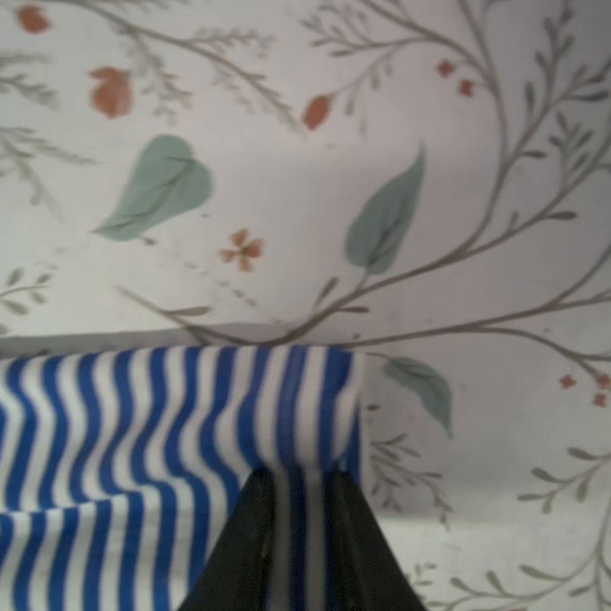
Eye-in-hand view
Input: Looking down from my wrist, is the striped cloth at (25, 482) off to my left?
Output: yes
